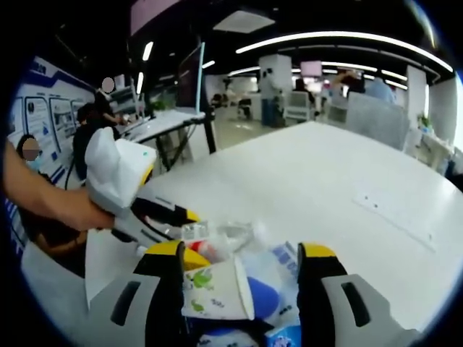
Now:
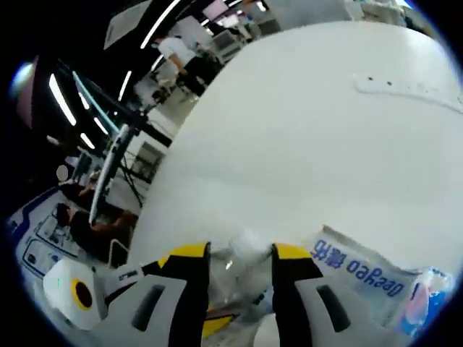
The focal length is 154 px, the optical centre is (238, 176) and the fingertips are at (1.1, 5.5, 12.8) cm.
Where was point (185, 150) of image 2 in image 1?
[229, 164]
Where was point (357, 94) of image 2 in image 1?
[350, 202]
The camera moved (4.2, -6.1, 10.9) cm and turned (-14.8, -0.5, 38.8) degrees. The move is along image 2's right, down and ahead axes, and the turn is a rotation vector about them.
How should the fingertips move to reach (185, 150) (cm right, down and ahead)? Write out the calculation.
In image 1: (229, 164)
Lens distortion: too large to triangulate
Depth by eye ≈ 32.9 cm
Right of the camera ≈ -12.0 cm
Down from the camera ≈ -5.8 cm
From the fingertips = (right, down, depth) - fingertips = (-12.0, -5.8, 32.9) - (1.1, 5.5, 12.8) = (-13.1, -11.3, 20.1) cm
Is that point where the fingertips would close? no
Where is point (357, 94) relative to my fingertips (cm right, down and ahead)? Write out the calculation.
In image 1: (350, 202)
Lens distortion: too large to triangulate
Depth by eye ≈ 13.7 cm
Right of the camera ≈ 16.0 cm
Down from the camera ≈ -11.1 cm
From the fingertips = (right, down, depth) - fingertips = (16.0, -11.1, 13.7) - (1.1, 5.5, 12.8) = (14.9, -16.6, 0.9) cm
Is that point where the fingertips would close? no
